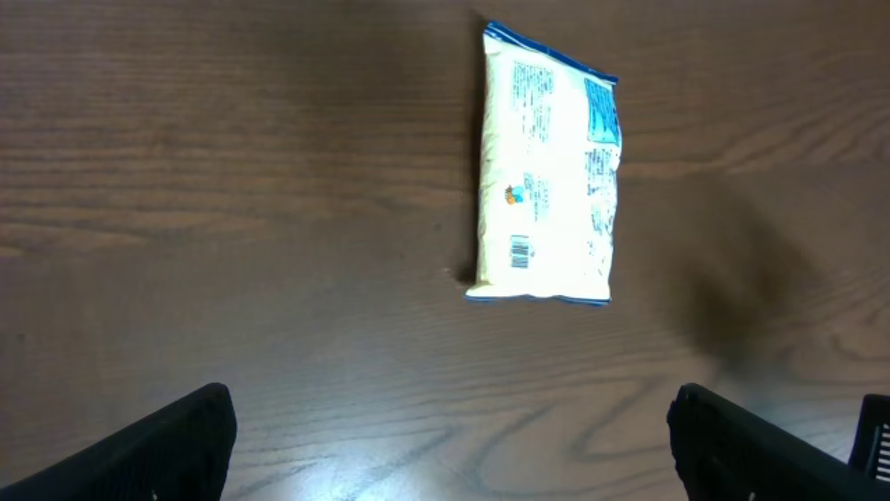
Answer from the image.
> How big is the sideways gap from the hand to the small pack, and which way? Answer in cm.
right 8.0 centimetres
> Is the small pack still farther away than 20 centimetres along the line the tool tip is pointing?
yes
